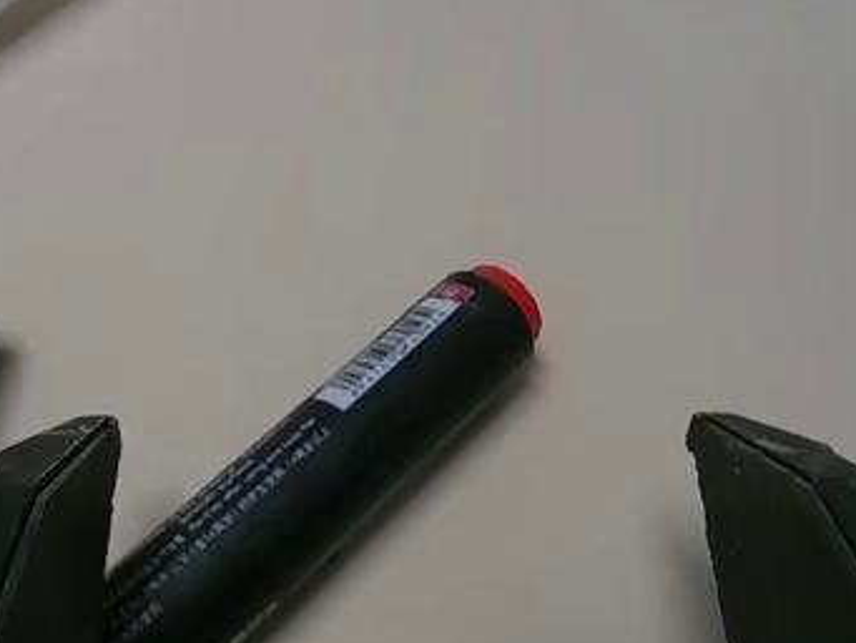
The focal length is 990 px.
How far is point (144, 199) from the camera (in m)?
0.17
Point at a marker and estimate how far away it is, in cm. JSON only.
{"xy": [219, 568], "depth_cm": 12.4}
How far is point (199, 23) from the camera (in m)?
0.19
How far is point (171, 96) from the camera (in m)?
0.18
